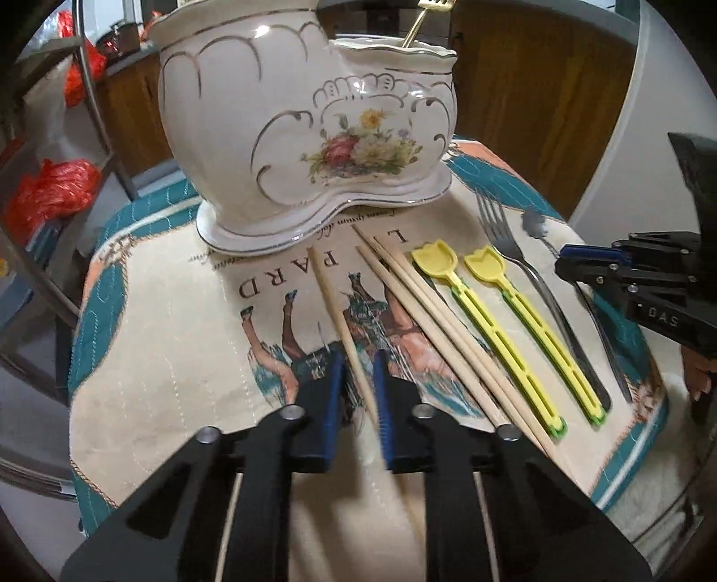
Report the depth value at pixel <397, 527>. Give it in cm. Somewhere near 8.4 cm.
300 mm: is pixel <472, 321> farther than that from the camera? no
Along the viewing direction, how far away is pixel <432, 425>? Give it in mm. Roughly 72 mm.
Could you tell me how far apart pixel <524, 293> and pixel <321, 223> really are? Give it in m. It comes to 0.134 m.
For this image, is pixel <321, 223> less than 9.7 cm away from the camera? no
